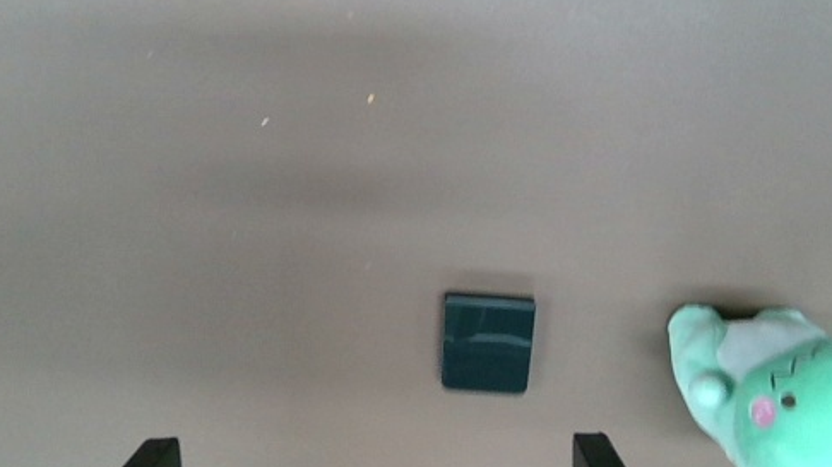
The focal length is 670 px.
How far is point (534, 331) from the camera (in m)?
0.533
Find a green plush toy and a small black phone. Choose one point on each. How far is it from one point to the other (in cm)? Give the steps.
Green plush toy: pixel (810, 428), depth ≈ 36.1 cm
Small black phone: pixel (487, 344), depth ≈ 52.6 cm
Difference in the image plane ≈ 16.3 cm
Depth difference = 52.6 - 36.1 = 16.5 cm
Straight-line distance = √(difference in the image plane² + depth difference²) = √(16.3² + 16.5²) = 23.2 cm
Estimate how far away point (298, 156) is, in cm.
50.4
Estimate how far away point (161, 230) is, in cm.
53.2
